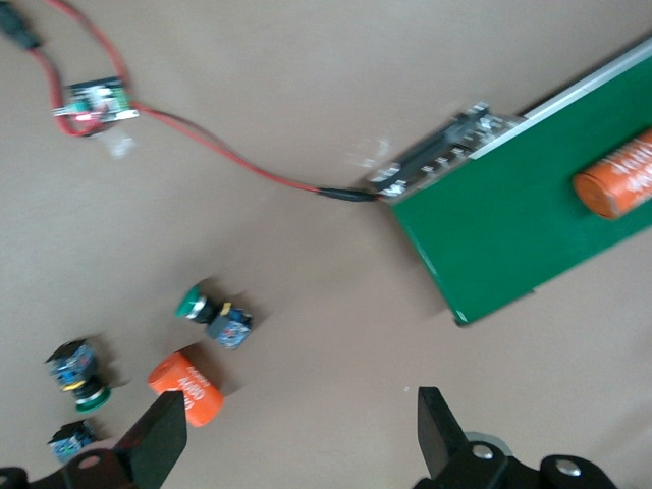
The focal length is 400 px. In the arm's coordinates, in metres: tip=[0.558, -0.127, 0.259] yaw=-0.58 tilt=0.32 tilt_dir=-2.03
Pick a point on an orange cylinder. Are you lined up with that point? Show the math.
Orange cylinder: at (175, 374)
Where the gripper would land: (308, 208)
Offset right in the image ≈ -0.155 m
Offset up in the image ≈ -0.177 m
Image right, in the arm's axes = (cos(yaw), sin(yaw)) = (cos(-0.58), sin(-0.58)) = (0.836, -0.548)
Image up, in the arm's axes = (-sin(yaw), cos(yaw)) = (0.548, 0.836)
Move = offset right × image right + offset up × image up = -0.155 × (0.836, -0.548) + (-0.177) × (0.548, 0.836) = (-0.227, -0.063) m
Goal = tip + move = (0.558, -0.127) + (-0.227, -0.063) = (0.331, -0.190) m
Length of the move = √((-0.227)² + (-0.063)²) = 0.236 m
Lined up (within 0.02 m)? 0.236 ≥ 0.02, so no
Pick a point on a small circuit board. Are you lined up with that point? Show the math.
Small circuit board: at (98, 101)
Where the gripper would land: (308, 208)
Offset right in the image ≈ -0.185 m
Offset up in the image ≈ 0.109 m
Image right, in the arm's axes = (cos(yaw), sin(yaw)) = (cos(-0.58), sin(-0.58)) = (0.836, -0.548)
Image up, in the arm's axes = (-sin(yaw), cos(yaw)) = (0.548, 0.836)
Move = offset right × image right + offset up × image up = -0.185 × (0.836, -0.548) + 0.109 × (0.548, 0.836) = (-0.095, 0.193) m
Goal = tip + move = (0.558, -0.127) + (-0.095, 0.193) = (0.463, 0.066) m
Length of the move = √((-0.095)² + 0.193²) = 0.215 m
Lined up (within 0.02 m)? 0.215 ≥ 0.02, so no
